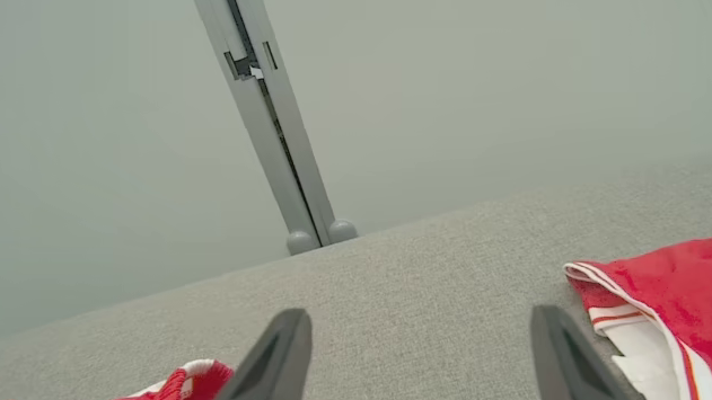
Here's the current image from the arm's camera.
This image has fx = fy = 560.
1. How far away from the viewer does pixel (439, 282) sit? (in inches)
Around 14.8in.
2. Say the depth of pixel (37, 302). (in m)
Around 0.886m.
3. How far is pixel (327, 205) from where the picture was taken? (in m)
Around 0.847m.
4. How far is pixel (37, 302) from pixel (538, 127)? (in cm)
Around 81.0cm.
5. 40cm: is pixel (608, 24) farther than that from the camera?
Yes.
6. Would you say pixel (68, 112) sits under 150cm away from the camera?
Yes.
